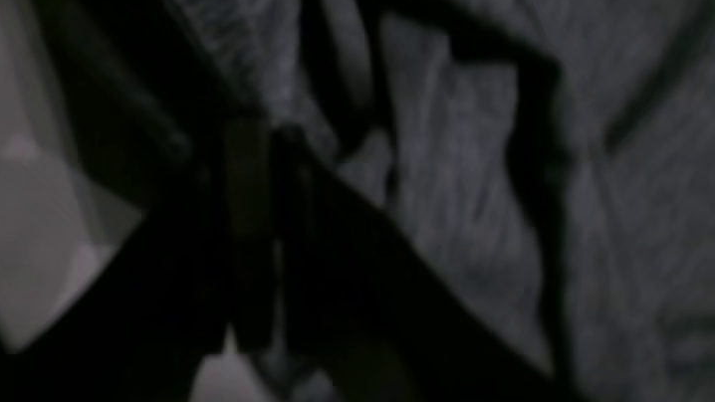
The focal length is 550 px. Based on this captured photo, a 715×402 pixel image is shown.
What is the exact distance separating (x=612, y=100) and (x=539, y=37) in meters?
0.042

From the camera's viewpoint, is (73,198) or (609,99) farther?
(609,99)

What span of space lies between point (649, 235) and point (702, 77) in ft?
0.226

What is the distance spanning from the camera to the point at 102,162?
162 mm

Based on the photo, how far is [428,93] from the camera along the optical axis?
0.187 m

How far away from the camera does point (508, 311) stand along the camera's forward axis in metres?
0.192

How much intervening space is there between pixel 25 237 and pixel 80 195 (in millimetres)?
21

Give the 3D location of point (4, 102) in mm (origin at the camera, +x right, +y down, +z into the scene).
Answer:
(-110, -31, 155)

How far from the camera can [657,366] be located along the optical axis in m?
0.205

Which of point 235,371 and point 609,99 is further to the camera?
point 609,99

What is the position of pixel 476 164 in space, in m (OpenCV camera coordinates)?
(0.039, -0.012, 0.193)

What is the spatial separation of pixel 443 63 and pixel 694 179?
109 millimetres

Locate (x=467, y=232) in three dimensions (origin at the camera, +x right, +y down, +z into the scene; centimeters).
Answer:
(3.5, 1.0, 18.8)

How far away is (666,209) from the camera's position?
22.0cm

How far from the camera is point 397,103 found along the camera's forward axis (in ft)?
0.596

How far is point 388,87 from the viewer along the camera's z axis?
0.183m

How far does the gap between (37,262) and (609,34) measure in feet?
0.733

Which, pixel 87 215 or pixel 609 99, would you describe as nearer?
pixel 87 215

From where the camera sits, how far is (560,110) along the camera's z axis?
20.4cm

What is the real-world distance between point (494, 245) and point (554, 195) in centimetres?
2.9

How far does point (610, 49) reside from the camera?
0.228m
